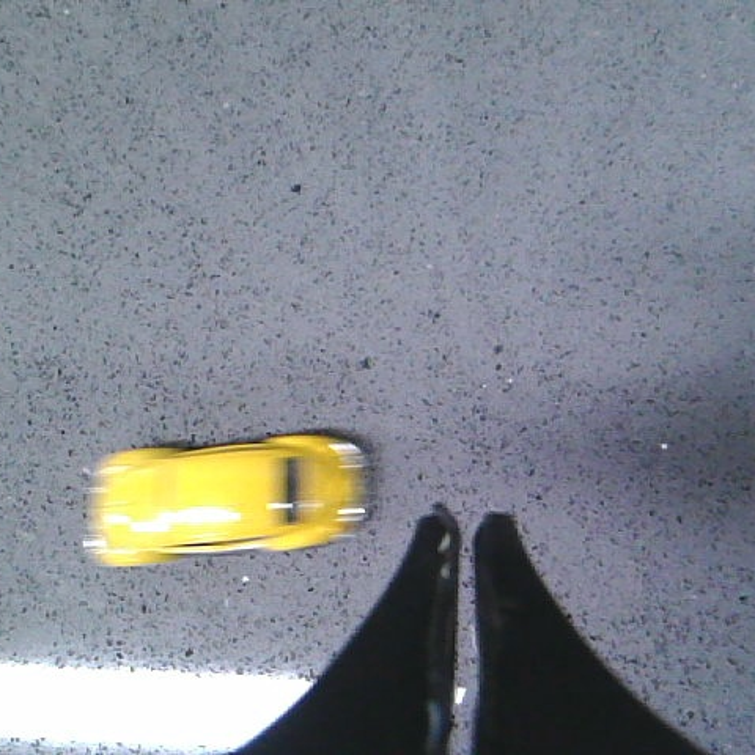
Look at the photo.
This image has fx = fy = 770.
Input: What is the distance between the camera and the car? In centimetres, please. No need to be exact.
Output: 31
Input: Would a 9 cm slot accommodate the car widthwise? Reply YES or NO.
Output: YES
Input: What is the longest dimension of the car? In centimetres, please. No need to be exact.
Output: 12
